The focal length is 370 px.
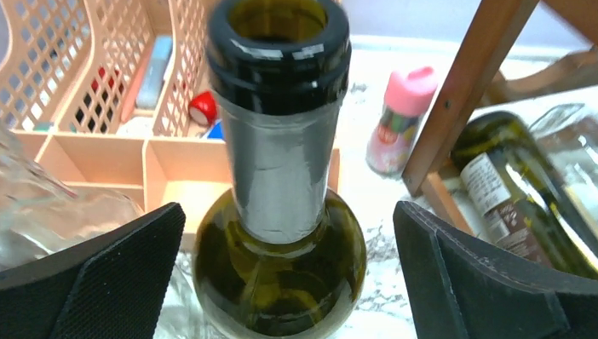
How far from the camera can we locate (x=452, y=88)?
0.283m

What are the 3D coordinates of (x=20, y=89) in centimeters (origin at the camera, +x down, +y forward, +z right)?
(-8.0, 37.1, -28.1)

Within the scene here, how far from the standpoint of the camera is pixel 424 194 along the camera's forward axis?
368 millimetres

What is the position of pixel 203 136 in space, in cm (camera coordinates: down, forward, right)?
(-3.6, 40.7, -10.5)

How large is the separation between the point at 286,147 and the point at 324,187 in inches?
1.22

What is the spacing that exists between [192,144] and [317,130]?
0.254 meters

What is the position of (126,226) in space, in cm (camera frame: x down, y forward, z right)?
(1.7, 11.1, -5.2)

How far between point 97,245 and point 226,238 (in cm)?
4.4

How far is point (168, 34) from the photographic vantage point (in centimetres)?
51.2

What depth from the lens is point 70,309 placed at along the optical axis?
0.077m

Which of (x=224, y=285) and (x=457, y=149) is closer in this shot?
(x=224, y=285)

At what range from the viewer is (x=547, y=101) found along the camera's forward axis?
35.7 cm

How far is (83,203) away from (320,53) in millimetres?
116

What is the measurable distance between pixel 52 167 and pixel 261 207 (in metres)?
0.286

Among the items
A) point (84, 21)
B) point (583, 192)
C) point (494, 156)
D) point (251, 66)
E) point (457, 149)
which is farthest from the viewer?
point (84, 21)

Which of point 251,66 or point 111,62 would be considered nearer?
point 251,66

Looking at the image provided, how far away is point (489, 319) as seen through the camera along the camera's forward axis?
0.077m

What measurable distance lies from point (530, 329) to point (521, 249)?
27.6cm

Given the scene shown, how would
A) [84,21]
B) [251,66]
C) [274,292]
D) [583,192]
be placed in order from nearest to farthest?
[251,66]
[274,292]
[583,192]
[84,21]

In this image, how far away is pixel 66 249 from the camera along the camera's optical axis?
0.095 m

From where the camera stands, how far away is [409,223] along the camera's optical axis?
5.15 inches

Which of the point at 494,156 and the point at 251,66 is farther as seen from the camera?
the point at 494,156

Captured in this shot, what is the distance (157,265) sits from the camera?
122 mm
